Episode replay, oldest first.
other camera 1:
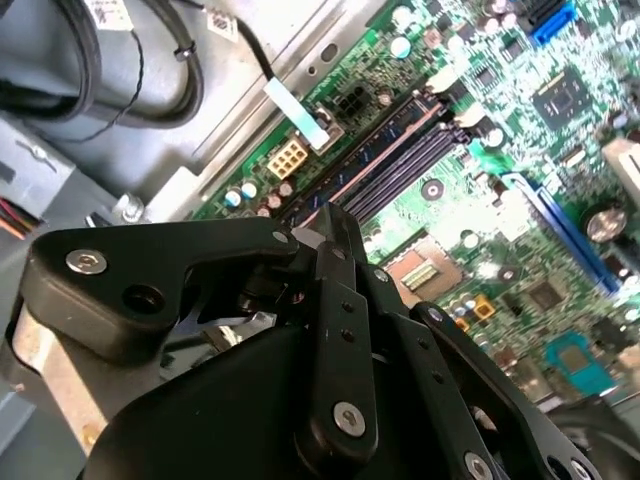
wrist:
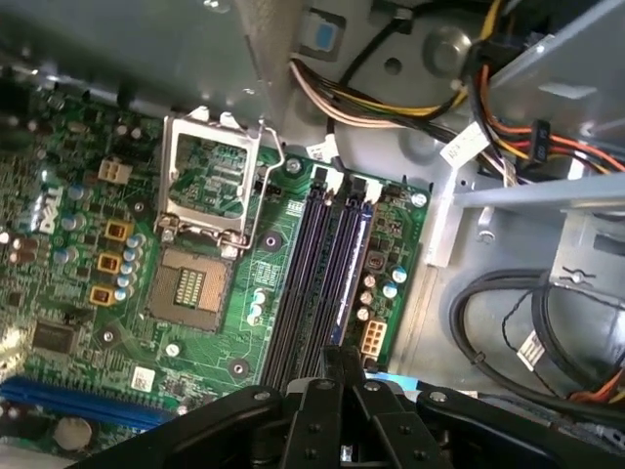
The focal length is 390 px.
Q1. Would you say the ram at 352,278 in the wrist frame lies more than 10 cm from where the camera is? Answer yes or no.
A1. yes

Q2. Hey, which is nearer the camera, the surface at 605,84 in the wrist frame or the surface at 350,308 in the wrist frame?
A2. the surface at 605,84 in the wrist frame

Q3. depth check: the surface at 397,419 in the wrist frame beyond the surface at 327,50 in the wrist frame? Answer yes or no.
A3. no

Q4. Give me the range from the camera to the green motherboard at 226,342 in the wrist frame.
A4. 21.8 cm

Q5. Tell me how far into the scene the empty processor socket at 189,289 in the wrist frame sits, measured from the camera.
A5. 21.5 cm

